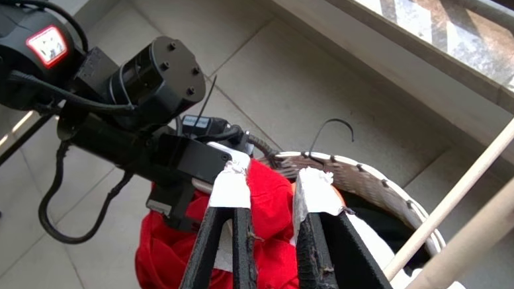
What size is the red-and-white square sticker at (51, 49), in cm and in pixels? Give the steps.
Actual size ≈ 2.3 cm
Opposite edges: (39, 32), (59, 60)
Size in the image = sqrt((59 - 39)^2 + (60 - 32)^2) = 34 px
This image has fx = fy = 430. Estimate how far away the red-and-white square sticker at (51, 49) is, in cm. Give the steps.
Distance from the camera = focal length * actual size / size in the image = 430 * 2.3 / 34 = 29.1 cm
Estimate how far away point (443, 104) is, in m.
0.718
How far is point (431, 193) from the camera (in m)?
0.804
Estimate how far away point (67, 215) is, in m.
1.206
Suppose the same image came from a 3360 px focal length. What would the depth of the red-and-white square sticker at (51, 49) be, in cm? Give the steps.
Distance from the camera = focal length * actual size / size in the image = 3360 * 2.3 / 34 = 227.3 cm
